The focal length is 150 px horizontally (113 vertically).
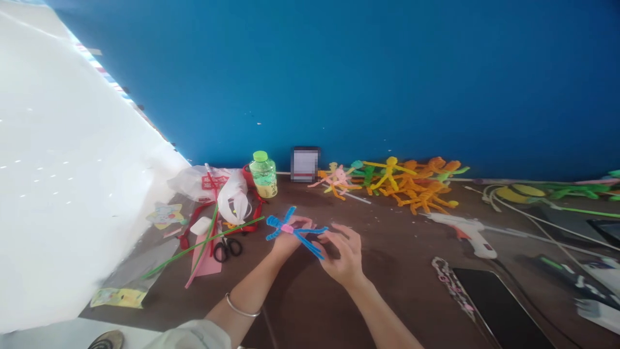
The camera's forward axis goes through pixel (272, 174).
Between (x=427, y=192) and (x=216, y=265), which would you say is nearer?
(x=216, y=265)

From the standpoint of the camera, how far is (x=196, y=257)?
355mm

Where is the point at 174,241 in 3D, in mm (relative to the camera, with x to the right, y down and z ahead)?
(-248, 225, 391)

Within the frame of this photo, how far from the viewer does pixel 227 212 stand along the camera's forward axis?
1.234 ft

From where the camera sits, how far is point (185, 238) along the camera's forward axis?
39.6cm

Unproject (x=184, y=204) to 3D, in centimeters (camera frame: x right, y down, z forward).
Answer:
(-25.1, 11.6, 44.0)

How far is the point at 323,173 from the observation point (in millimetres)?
479

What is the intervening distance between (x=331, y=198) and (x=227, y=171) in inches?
13.30

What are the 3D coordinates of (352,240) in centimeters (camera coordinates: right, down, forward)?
(13.6, 15.2, 26.5)

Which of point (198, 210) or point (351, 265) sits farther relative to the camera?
point (198, 210)

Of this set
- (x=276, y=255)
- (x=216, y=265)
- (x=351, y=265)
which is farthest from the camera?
(x=216, y=265)

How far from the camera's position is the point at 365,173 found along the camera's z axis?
0.47m

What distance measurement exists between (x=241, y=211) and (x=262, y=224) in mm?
72

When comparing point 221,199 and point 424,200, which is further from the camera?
point 424,200

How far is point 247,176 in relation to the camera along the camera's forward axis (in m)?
0.48

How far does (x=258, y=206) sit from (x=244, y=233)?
0.331 ft

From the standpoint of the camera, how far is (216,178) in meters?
0.48

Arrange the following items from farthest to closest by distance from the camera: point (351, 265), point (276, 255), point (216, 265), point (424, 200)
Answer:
point (424, 200) → point (216, 265) → point (276, 255) → point (351, 265)

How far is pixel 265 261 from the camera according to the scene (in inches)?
11.76

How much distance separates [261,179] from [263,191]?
69mm

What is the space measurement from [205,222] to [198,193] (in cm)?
11.4

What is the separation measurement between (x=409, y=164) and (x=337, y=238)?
14.90 inches

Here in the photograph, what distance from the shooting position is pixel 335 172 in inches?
18.27
